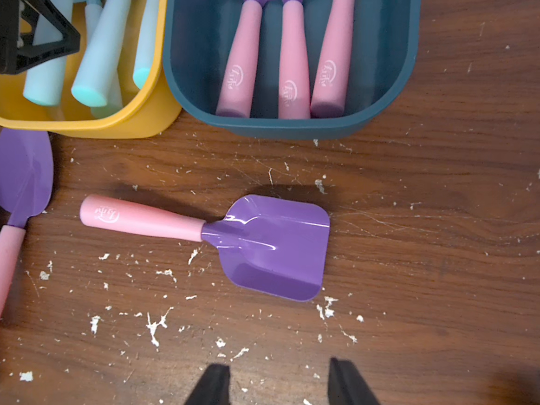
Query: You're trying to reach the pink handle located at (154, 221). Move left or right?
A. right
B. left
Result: B
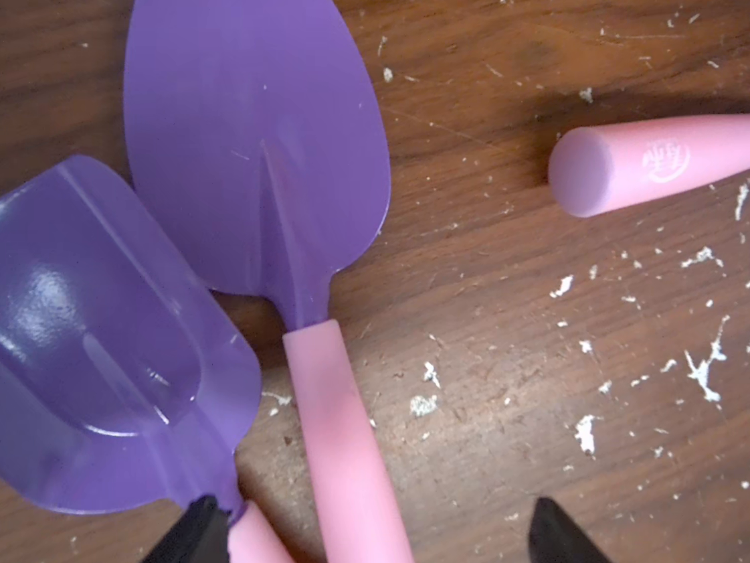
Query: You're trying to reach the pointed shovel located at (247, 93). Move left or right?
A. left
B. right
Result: A
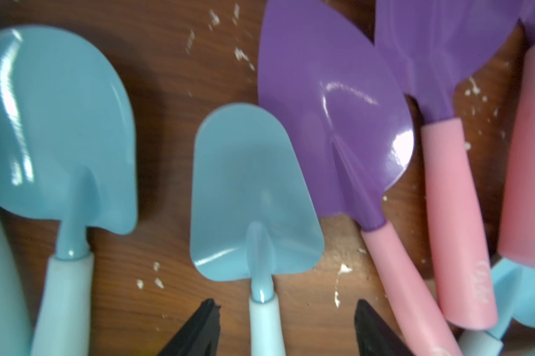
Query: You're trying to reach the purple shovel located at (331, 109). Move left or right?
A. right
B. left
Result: A
